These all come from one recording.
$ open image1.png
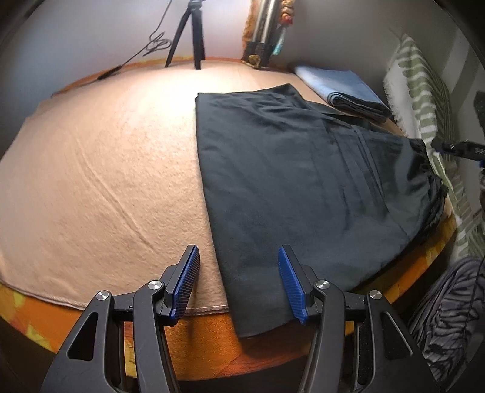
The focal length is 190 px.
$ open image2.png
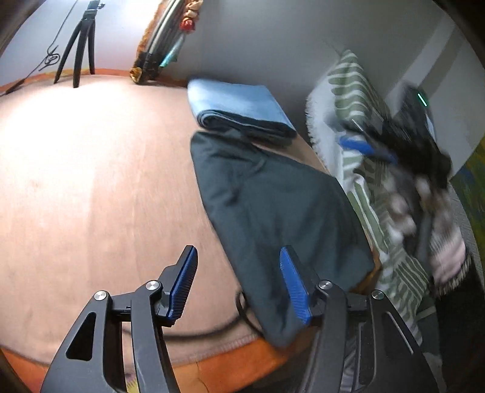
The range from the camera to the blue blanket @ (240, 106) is 33.4cm.
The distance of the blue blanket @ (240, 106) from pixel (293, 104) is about 32.1cm.
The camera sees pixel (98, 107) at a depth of 19.3cm.
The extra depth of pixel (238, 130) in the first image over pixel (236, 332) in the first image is 9.1cm.
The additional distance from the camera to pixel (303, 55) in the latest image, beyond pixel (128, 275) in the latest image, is 30.1cm.
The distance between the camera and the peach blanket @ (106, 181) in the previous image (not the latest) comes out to 13.0cm.
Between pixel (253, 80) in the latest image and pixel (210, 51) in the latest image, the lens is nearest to pixel (210, 51) in the latest image.
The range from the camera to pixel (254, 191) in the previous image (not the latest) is 13.9cm.
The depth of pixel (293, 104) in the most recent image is 55.3cm.
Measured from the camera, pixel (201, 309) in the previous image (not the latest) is 9.4cm away.
